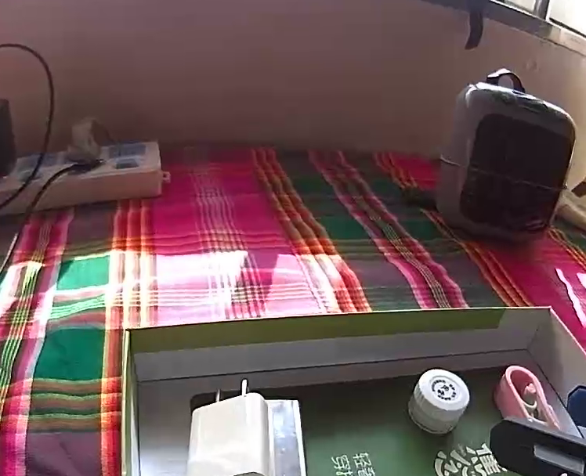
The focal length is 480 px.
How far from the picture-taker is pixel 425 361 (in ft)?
0.834

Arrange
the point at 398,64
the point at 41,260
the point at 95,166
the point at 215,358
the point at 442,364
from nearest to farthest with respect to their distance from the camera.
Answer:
the point at 215,358
the point at 442,364
the point at 41,260
the point at 95,166
the point at 398,64

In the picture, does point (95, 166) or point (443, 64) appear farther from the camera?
point (443, 64)

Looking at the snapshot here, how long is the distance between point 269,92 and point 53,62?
231 mm

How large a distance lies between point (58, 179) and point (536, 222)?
415mm

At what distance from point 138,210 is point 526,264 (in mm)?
329

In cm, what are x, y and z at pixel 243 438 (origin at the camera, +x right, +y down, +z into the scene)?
(-1.8, 7.4, 16.9)

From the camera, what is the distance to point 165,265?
31.4 cm

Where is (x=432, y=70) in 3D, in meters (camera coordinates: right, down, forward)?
(0.162, -0.204, 0.531)

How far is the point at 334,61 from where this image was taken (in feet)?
1.677

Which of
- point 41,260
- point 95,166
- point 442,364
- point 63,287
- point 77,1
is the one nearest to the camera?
point 442,364

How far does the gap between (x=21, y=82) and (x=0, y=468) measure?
0.418 m

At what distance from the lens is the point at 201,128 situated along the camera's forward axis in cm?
51.7

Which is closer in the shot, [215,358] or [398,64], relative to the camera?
[215,358]

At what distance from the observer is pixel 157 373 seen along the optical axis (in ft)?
0.717

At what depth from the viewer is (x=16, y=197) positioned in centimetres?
35.8

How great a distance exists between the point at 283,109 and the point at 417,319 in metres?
0.347

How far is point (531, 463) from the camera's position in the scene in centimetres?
13.4

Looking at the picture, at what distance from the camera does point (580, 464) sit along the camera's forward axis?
0.117m

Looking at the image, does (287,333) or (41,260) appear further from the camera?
(41,260)

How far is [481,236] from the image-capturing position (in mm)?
415

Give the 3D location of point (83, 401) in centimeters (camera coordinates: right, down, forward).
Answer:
(-10.1, 7.5, 20.6)

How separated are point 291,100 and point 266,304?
11.99 inches
